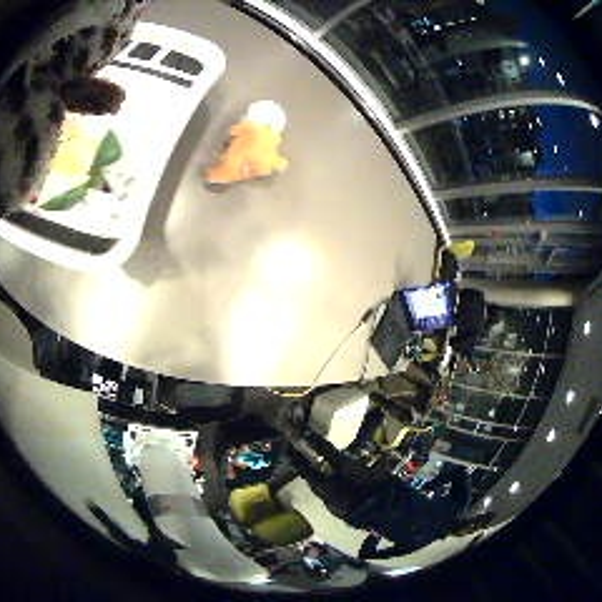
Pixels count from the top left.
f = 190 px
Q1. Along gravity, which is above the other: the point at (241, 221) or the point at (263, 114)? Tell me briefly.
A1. The one that's higher is the point at (263, 114).

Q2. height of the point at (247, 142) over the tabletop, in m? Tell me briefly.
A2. Measured up from the tabletop, the point at (247, 142) is at 0.082 m.

